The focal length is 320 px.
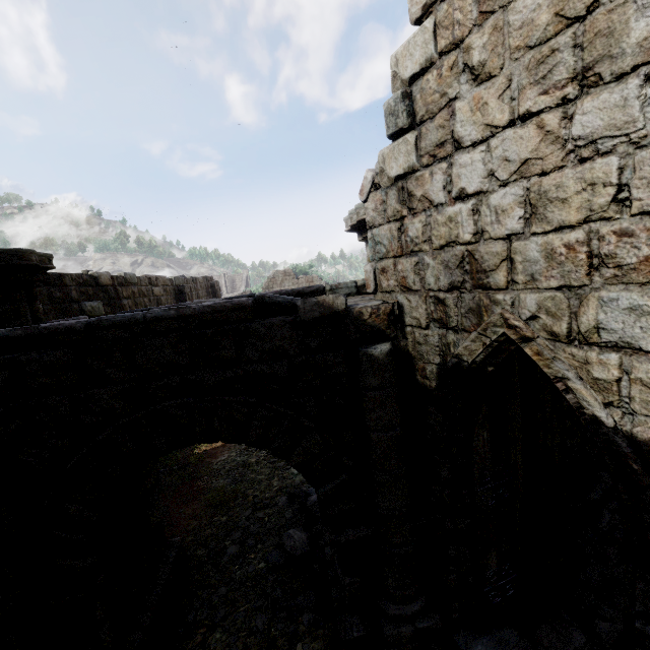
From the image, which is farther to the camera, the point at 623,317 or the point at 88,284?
the point at 88,284

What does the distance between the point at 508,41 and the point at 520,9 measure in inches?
6.6

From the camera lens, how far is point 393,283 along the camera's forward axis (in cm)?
403

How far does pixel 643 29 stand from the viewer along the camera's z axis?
178 centimetres

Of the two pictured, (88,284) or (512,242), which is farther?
(88,284)

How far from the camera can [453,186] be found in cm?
302

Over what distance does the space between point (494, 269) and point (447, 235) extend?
0.61m

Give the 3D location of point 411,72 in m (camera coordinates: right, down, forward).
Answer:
(0.84, -2.43, 3.13)

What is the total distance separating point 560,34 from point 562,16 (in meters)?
0.09

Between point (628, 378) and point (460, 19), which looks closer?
point (628, 378)

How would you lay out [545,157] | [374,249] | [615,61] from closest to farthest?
1. [615,61]
2. [545,157]
3. [374,249]

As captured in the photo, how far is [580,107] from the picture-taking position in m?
2.09

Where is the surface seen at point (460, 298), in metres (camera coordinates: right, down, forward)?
(1.33, -0.26, 3.18)

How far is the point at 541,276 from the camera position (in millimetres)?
2480

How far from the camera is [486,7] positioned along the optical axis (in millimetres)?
2480

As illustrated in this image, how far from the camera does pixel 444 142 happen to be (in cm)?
303

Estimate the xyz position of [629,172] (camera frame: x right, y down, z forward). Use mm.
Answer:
(1815, -912, 1939)

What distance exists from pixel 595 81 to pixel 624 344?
1.65m

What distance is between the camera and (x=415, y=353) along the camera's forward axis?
12.8 ft

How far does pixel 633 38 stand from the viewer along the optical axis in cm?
182

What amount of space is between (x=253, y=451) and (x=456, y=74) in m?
11.1

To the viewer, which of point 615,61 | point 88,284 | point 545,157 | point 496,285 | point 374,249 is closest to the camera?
point 615,61

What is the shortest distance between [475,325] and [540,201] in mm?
1155
